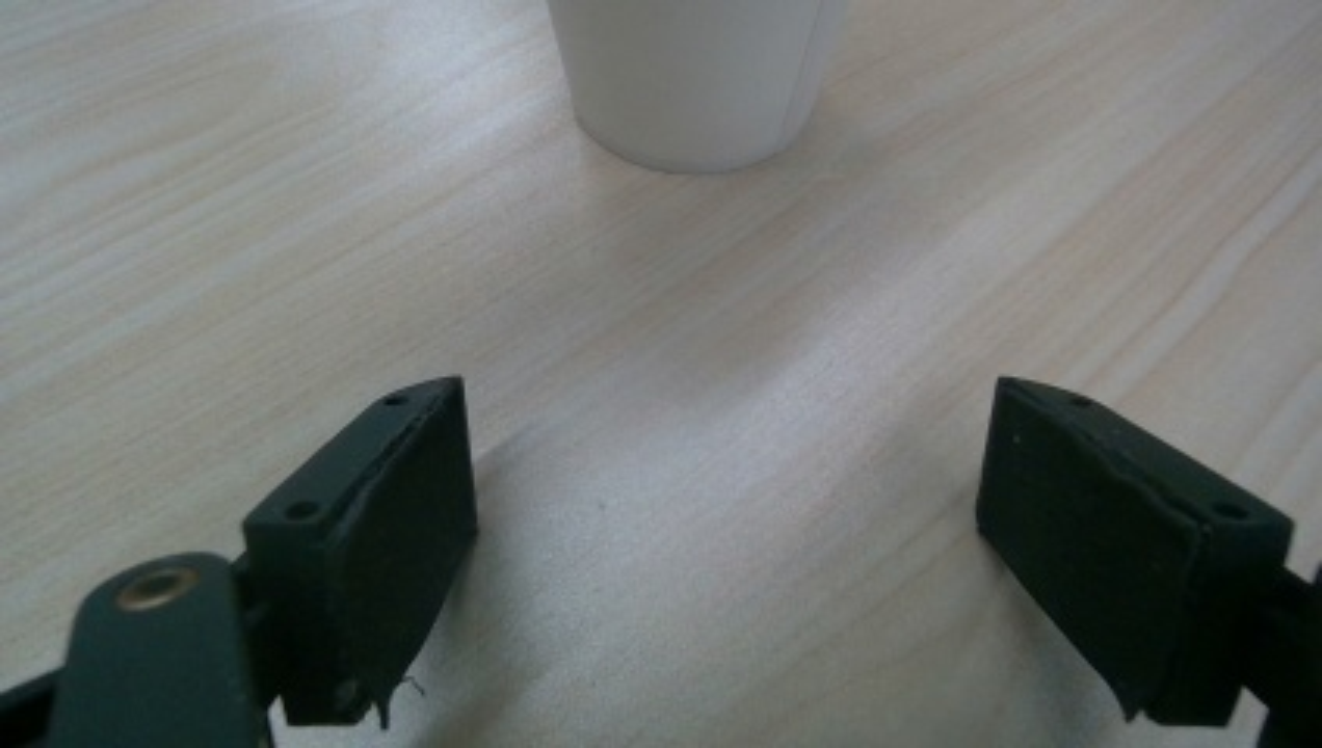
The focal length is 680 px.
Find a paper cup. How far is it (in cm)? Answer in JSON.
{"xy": [690, 70], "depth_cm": 12.0}
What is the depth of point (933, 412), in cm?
12.0
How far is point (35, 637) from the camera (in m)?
0.101
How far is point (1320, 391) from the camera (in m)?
0.121
